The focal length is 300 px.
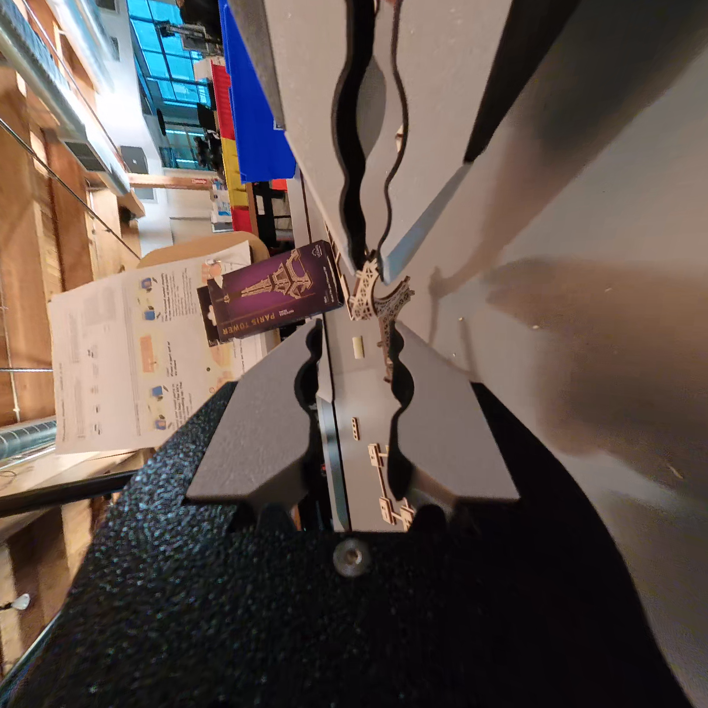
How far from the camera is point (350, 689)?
1.48 inches

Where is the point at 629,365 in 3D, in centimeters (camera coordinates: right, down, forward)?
(9.2, 0.4, 9.9)

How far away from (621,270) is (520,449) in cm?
7.4

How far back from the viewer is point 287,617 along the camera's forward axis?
0.142 feet

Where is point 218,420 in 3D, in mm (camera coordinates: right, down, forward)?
(-37, 18, 81)

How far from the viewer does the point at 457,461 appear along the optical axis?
0.231 feet

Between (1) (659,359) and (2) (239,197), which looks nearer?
(1) (659,359)

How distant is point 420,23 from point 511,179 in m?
0.082

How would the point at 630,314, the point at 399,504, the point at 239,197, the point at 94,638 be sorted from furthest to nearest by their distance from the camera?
the point at 239,197 > the point at 399,504 > the point at 630,314 > the point at 94,638

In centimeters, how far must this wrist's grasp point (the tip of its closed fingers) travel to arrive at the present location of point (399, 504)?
22.6

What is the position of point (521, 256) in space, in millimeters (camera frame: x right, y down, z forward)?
(75, -44, 132)

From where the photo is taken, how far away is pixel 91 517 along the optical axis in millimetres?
4367

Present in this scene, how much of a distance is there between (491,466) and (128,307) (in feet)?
1.934

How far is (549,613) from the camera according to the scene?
1.74 inches

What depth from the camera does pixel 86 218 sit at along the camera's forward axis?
4743 millimetres

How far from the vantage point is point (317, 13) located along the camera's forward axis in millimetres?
78

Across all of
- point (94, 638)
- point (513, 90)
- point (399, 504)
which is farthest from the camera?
point (399, 504)

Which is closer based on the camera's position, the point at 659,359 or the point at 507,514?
the point at 507,514

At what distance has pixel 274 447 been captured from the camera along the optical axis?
0.074 metres

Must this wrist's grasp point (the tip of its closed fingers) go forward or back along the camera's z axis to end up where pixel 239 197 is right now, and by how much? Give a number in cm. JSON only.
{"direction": "forward", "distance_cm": 159.6}

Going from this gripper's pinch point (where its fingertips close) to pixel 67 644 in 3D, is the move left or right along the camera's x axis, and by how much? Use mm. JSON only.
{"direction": "left", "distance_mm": 42}

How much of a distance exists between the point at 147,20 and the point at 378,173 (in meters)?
7.973

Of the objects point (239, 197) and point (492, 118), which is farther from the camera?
point (239, 197)

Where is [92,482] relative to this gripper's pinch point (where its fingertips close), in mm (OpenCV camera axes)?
(-638, 327, 573)

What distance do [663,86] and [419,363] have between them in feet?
0.339

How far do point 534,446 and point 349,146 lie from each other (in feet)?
0.366

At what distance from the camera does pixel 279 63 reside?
0.089m
